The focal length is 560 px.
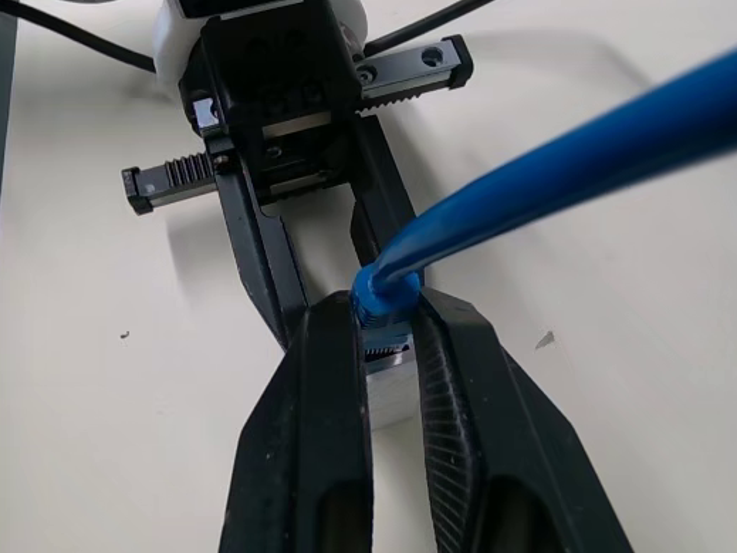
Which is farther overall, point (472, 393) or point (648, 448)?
point (648, 448)

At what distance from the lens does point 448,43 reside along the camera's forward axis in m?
0.15

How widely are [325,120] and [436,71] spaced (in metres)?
0.04

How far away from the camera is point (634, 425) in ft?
0.50

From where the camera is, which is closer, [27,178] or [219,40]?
[219,40]

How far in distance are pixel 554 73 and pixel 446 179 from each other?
6.5 cm

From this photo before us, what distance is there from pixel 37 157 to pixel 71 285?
65mm

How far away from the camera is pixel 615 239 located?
182 millimetres

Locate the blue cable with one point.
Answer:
[590,158]

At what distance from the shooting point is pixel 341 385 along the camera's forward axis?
6.9 centimetres

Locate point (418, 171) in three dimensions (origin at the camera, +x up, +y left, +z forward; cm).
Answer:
(3.7, -1.7, 19.7)

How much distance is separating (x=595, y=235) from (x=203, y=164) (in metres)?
0.12

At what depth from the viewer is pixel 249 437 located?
6.5 centimetres

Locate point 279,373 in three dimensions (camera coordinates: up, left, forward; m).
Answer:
(-0.012, 0.012, 0.072)

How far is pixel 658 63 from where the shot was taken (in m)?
0.22

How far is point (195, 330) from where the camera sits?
0.17 meters

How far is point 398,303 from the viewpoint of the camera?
0.09 metres

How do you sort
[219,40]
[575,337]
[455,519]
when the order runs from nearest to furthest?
1. [455,519]
2. [219,40]
3. [575,337]
